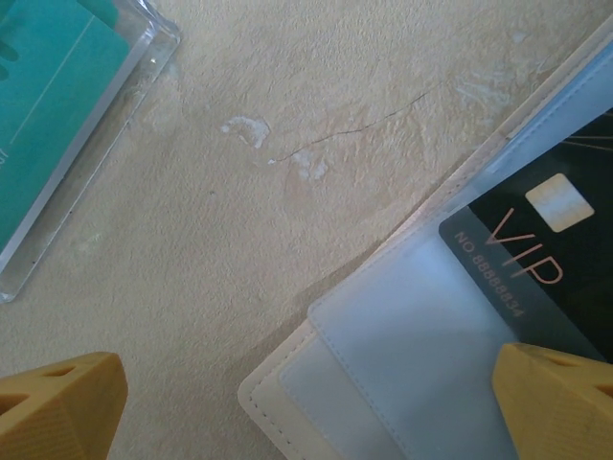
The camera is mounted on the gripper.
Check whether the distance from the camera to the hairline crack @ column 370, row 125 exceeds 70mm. yep
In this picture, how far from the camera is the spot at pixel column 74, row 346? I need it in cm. 11.7
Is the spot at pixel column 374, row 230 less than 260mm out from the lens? yep
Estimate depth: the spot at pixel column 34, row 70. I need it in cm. 10.2
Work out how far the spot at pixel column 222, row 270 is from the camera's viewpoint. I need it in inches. 4.4
